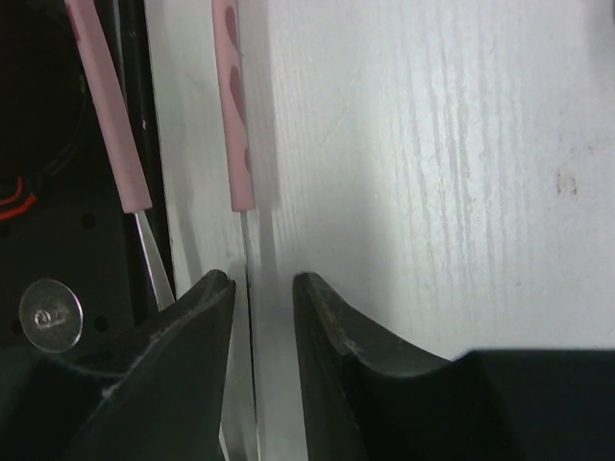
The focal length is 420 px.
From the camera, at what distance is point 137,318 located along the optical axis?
15.4cm

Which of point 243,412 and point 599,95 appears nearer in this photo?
point 599,95

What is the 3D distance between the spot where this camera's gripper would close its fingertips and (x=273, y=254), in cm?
1.1

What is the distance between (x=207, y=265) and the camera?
0.157m

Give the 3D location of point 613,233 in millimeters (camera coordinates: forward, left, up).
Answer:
(137, -95, -1)

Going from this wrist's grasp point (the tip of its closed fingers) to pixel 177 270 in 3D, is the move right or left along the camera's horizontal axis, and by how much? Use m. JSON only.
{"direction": "left", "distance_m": 0.034}

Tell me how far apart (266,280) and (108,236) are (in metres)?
0.062

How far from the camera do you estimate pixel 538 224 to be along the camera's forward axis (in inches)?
5.51

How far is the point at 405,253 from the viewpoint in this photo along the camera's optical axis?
14.7cm

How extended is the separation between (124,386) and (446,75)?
137mm

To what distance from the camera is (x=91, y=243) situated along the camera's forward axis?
15.3 cm

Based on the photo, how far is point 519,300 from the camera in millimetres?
142

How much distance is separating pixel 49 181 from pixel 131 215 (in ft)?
0.119

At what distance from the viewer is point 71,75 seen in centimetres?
13.6

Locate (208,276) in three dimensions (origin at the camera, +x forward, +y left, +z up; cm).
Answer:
(13.3, 3.2, -1.5)

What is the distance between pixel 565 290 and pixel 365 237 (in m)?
0.065

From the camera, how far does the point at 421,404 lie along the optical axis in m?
0.038

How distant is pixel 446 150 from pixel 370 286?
0.172 feet

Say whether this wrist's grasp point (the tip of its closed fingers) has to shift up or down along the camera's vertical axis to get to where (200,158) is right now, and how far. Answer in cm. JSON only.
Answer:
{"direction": "up", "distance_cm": 4.5}

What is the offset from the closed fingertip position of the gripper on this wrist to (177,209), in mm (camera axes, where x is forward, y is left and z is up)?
(9, 34, 26)

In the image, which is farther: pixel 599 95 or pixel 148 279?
pixel 148 279

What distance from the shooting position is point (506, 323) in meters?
0.143

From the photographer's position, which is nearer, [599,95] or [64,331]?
[599,95]

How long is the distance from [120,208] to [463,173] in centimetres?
12.2

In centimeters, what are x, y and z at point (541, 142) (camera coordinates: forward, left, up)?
(13.9, -7.4, 2.8)
